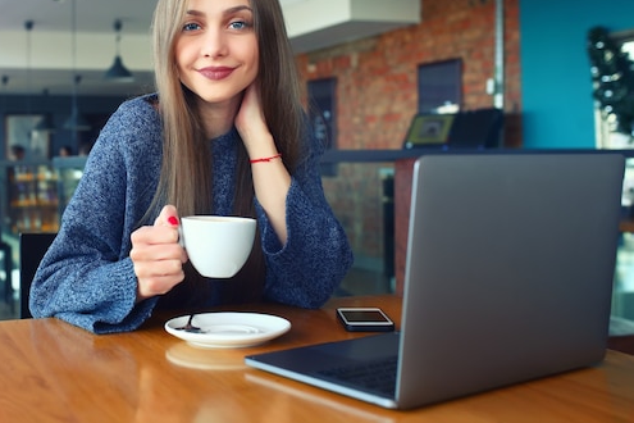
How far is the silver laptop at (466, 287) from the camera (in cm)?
79.2
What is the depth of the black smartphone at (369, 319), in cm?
115.8
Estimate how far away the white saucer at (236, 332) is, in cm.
106.9
